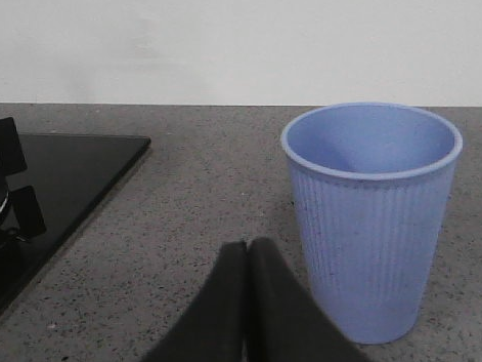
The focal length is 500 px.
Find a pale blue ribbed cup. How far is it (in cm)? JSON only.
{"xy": [370, 164], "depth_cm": 28.2}
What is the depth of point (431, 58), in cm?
51.2
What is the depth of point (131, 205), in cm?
40.0
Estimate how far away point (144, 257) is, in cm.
33.9
